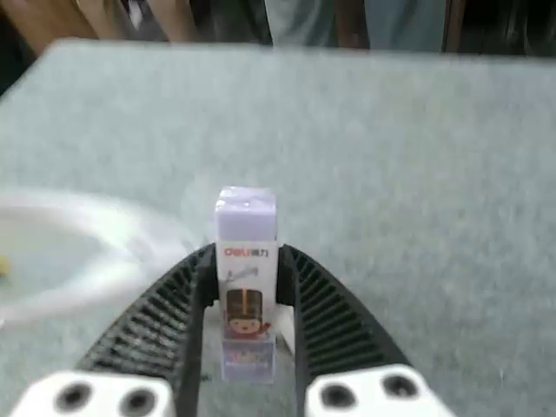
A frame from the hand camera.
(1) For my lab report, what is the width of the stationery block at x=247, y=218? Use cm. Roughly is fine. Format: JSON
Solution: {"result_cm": 2}
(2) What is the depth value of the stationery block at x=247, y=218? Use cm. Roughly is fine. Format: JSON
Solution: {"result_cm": 12}
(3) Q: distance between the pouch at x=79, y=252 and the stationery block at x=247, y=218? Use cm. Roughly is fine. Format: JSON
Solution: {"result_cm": 34}
